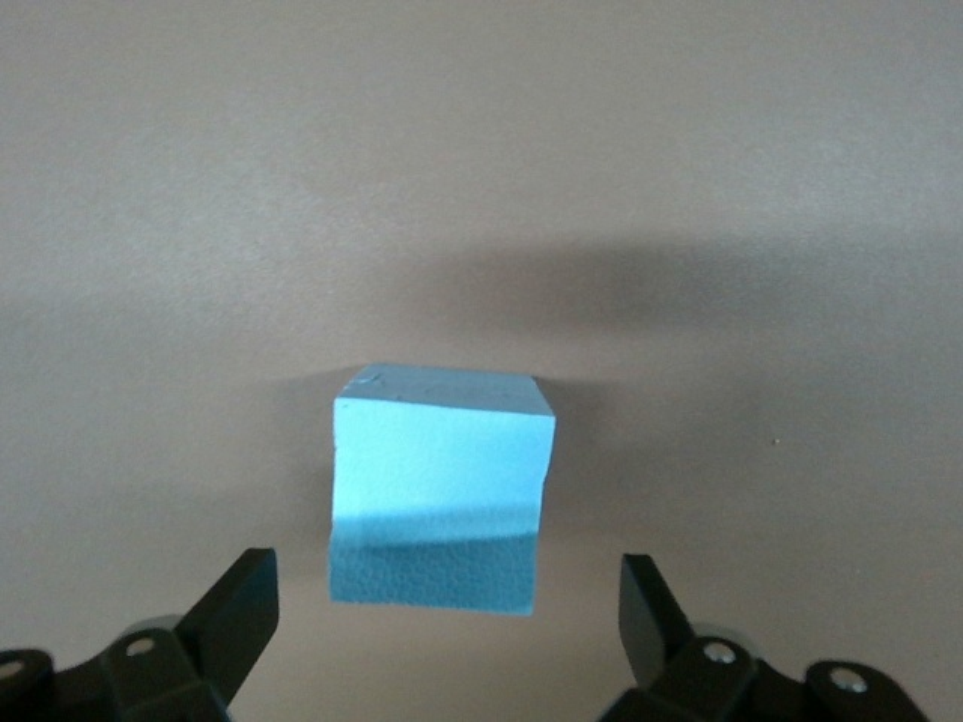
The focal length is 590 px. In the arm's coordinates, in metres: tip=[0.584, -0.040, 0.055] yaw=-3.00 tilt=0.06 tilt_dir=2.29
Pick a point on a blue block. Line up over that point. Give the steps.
Blue block: pixel (443, 450)
Spot straight below the gripper: (449, 586)
Gap right in the image ≈ 0.000 m
Gap up in the image ≈ 0.039 m
Image right, in the arm's axes = (cos(yaw), sin(yaw)) = (cos(-3.00), sin(-3.00)) = (-0.990, -0.141)
Image up, in the arm's axes = (-sin(yaw), cos(yaw)) = (0.141, -0.990)
Move = gap right * image right + gap up * image up = 0.000 * (-0.990, -0.141) + 0.039 * (0.141, -0.990) = (0.005, -0.039) m
Goal = tip + move = (0.584, -0.040) + (0.005, -0.039) = (0.589, -0.079) m
Distance to move = sqrt(0.005^2 + (-0.039)^2) = 0.039 m
Lined up already (within 0.02 m)? 0.039 >= 0.02, so no
